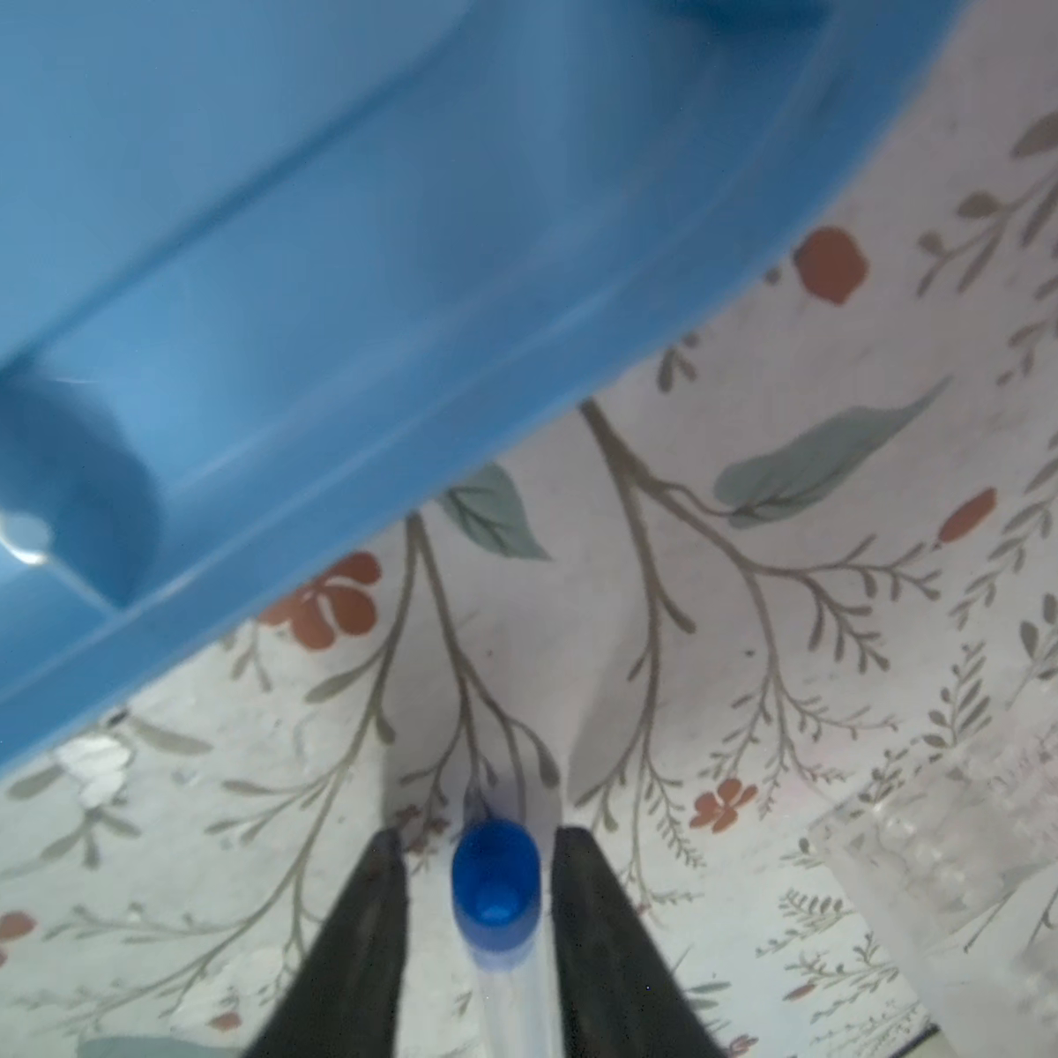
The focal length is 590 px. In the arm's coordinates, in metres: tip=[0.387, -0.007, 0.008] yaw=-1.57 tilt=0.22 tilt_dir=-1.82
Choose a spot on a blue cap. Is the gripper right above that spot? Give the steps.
Blue cap: at (497, 861)
Going straight down, the gripper lands at: (482, 866)
Gap right in the picture ~ 0.002 m
Gap up in the picture ~ -0.001 m
Picture right, in the arm's axes = (cos(yaw), sin(yaw)) = (cos(-1.57), sin(-1.57)) = (0.001, -1.000)
Picture up, in the arm's axes = (-sin(yaw), cos(yaw)) = (1.000, 0.001)
Move = gap right * picture right + gap up * picture up = 0.002 * (0.001, -1.000) + (-0.001) * (1.000, 0.001) = (-0.001, -0.002) m
Goal = tip + move = (0.387, -0.007) + (-0.001, -0.002) = (0.386, -0.009) m
Length of the move = sqrt((-0.001)**2 + (-0.002)**2) = 0.002 m
Lined up (within 0.02 m)? 0.002 < 0.02, so yes
